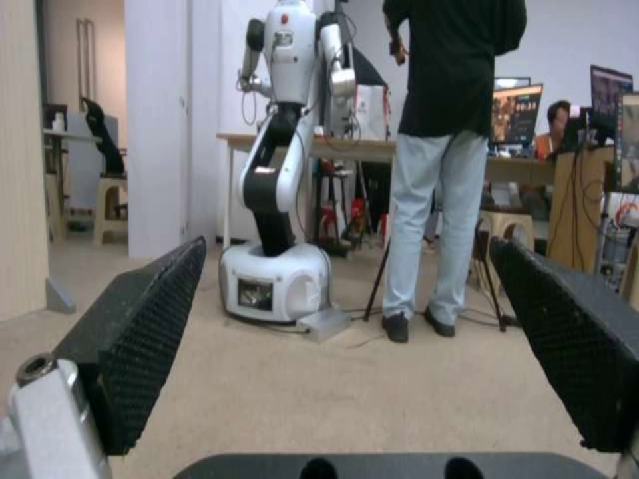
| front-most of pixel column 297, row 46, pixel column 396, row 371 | Pixel column 396, row 371. |
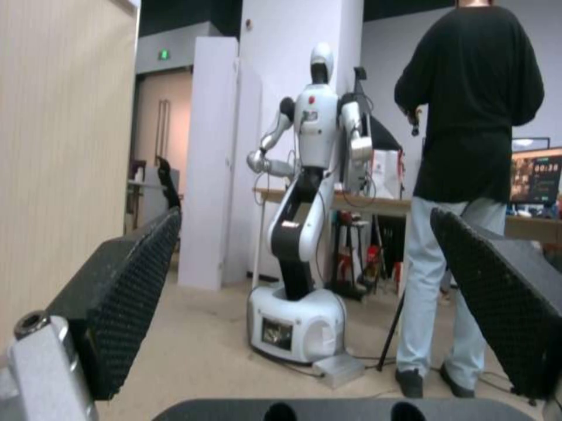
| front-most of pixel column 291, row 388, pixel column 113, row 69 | Pixel column 291, row 388. |
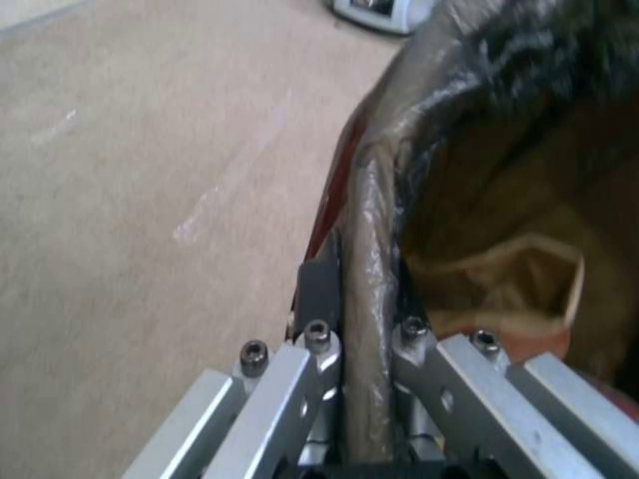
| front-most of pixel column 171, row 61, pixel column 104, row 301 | Pixel column 104, row 301. |
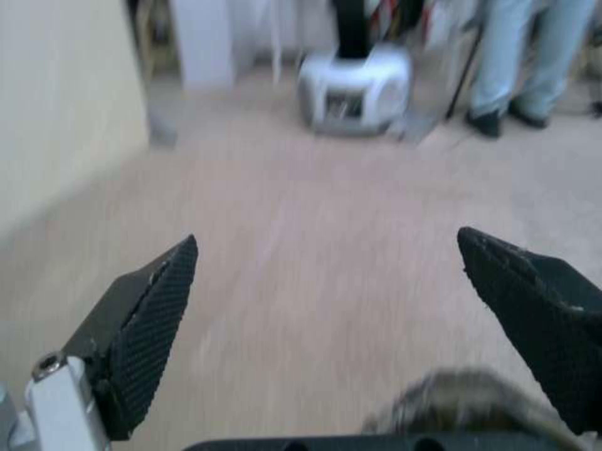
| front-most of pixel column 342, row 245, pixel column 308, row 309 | Pixel column 308, row 309. |
